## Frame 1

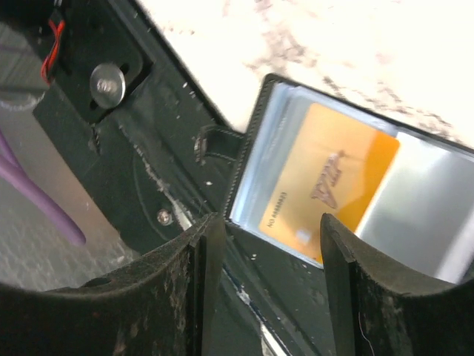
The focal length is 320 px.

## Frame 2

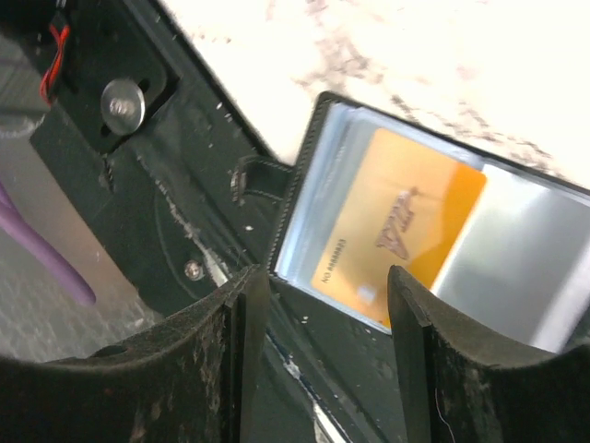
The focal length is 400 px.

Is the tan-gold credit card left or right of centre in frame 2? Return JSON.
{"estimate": "right"}

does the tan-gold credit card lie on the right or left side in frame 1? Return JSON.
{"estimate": "right"}

